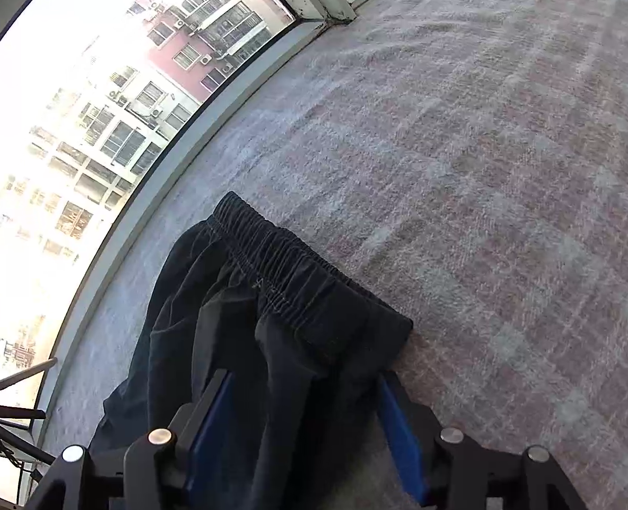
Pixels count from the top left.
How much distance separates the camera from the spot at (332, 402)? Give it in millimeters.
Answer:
About 116 mm from the camera.
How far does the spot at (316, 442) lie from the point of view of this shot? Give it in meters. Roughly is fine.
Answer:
About 0.12 m.
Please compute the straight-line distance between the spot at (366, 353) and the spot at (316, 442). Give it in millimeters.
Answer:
Best guess: 45 mm.
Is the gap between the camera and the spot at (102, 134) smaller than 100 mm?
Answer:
No.
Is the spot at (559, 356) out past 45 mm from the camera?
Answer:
Yes.
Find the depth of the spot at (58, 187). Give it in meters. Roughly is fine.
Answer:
Somewhere near 0.28 m.
